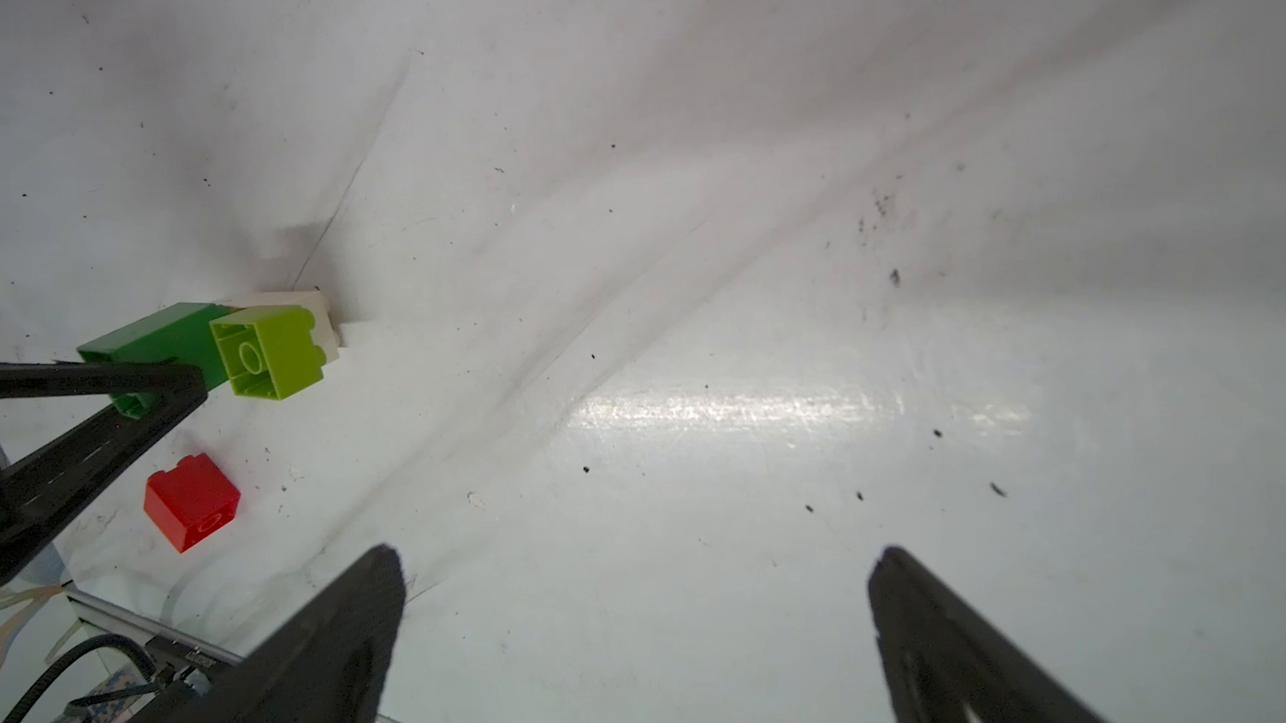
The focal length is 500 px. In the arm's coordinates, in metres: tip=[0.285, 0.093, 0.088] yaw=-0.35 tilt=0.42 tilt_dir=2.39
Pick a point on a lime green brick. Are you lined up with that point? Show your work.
Lime green brick: pixel (272, 357)
Going straight down, the gripper lands at: (730, 390)
Offset right in the image ~ -0.179 m
Offset up in the image ~ -0.007 m (measured in the arm's xy plane; from this camera angle, the point appears above the landing spot)
Image right, in the arm's axes = (cos(yaw), sin(yaw)) = (cos(-0.35), sin(-0.35)) = (0.939, -0.343)
Image up, in the arm's axes = (-sin(yaw), cos(yaw)) = (0.343, 0.939)
Move = offset right * image right + offset up * image up = -0.179 * (0.939, -0.343) + (-0.007) * (0.343, 0.939) = (-0.170, 0.055) m
Goal = tip + move = (0.285, 0.093) + (-0.170, 0.055) = (0.115, 0.148) m
Length of the move = sqrt((-0.170)**2 + 0.055**2) = 0.179 m
Lined up (within 0.02 m)? 0.179 >= 0.02, so no
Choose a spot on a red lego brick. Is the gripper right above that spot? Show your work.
Red lego brick: pixel (192, 498)
Going straight down, the gripper lands at: (730, 390)
Offset right in the image ~ -0.332 m
Offset up in the image ~ -0.134 m
Image right, in the arm's axes = (cos(yaw), sin(yaw)) = (cos(-0.35), sin(-0.35)) = (0.939, -0.343)
Image up, in the arm's axes = (-sin(yaw), cos(yaw)) = (0.343, 0.939)
Move = offset right * image right + offset up * image up = -0.332 * (0.939, -0.343) + (-0.134) * (0.343, 0.939) = (-0.358, -0.012) m
Goal = tip + move = (0.285, 0.093) + (-0.358, -0.012) = (-0.073, 0.081) m
Length of the move = sqrt((-0.358)**2 + (-0.012)**2) = 0.358 m
Lined up (within 0.02 m)? 0.358 >= 0.02, so no
